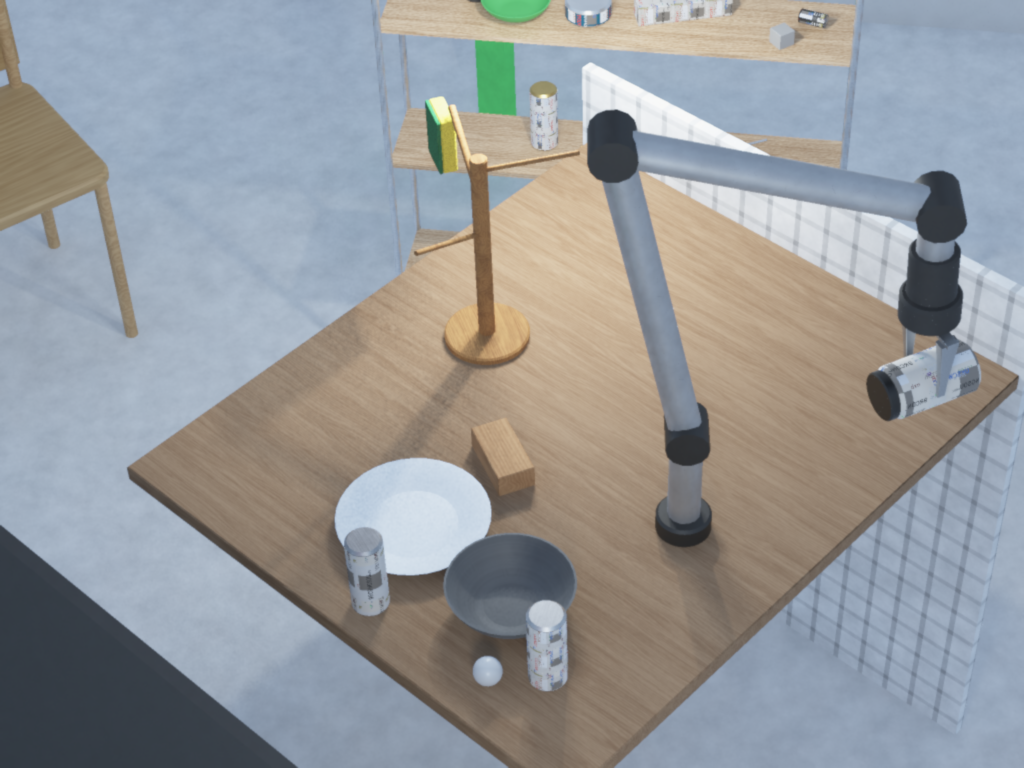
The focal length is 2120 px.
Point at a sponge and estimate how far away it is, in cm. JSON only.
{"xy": [441, 135], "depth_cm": 320.5}
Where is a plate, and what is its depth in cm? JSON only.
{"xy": [416, 512], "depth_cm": 306.4}
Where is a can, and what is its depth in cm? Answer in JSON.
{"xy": [367, 571], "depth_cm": 286.2}
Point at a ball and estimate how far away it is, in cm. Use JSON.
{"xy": [487, 671], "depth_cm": 281.5}
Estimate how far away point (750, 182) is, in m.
2.553
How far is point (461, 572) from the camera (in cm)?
294.5
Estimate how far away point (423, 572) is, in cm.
295.8
